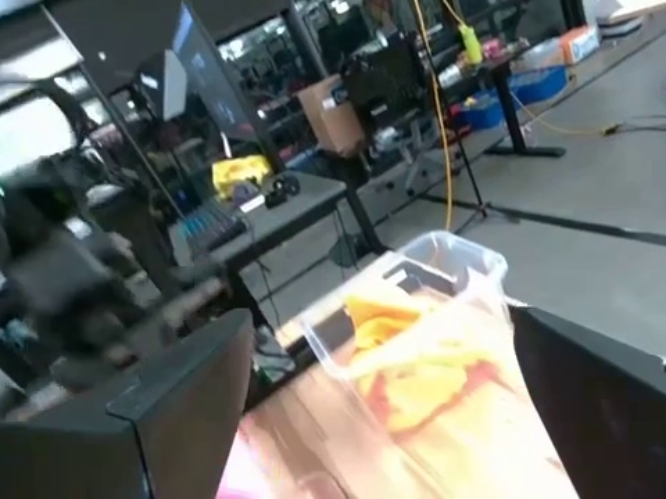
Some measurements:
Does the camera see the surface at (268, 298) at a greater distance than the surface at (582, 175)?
yep
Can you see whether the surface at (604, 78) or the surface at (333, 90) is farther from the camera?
surface at (604, 78)
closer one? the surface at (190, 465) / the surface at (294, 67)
surface at (190, 465)
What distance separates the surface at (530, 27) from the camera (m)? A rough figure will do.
4.3
